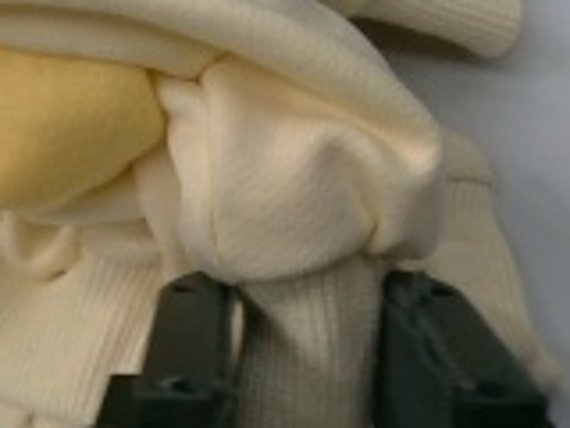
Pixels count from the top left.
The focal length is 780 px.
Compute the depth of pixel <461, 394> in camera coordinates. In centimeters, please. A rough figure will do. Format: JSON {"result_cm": 7}
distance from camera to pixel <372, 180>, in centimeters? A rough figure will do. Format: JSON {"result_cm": 9}
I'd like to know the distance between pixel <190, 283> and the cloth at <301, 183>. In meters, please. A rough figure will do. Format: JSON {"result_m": 0.02}
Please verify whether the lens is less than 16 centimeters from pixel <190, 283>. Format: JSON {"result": true}
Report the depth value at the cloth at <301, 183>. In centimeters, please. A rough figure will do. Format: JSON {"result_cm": 9}
